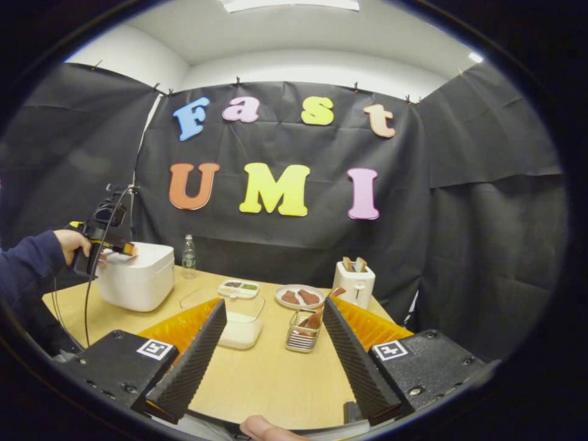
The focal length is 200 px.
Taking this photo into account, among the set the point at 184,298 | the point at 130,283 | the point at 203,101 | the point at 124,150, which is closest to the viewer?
the point at 130,283

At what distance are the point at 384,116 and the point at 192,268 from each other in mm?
1553

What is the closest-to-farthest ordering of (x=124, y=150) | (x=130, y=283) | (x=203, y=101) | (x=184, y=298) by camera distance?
(x=130, y=283) < (x=184, y=298) < (x=124, y=150) < (x=203, y=101)

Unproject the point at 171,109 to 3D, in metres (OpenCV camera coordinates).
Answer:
(-0.820, -0.897, 0.949)

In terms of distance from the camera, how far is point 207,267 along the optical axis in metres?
0.957

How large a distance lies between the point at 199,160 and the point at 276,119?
547 mm

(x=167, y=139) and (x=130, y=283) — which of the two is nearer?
(x=130, y=283)

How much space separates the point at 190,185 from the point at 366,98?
1361mm

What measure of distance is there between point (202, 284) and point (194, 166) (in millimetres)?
739

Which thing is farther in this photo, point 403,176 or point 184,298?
point 403,176

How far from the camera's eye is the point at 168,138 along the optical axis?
948 mm

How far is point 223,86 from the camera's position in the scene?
1021 millimetres

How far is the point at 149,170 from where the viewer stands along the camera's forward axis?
902mm

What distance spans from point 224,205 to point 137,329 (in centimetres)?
81.0

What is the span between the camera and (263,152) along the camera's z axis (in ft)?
3.436

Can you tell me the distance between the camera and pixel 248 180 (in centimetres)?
103.2

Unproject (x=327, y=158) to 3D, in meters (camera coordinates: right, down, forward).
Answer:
(0.199, -0.399, 1.050)

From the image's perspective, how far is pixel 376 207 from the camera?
100.9cm

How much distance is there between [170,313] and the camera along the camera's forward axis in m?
0.465

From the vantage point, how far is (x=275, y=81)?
1.060m

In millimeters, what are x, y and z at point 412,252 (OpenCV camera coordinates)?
(707, 204, 991)

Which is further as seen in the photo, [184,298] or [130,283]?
[184,298]

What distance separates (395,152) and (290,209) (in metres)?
0.759
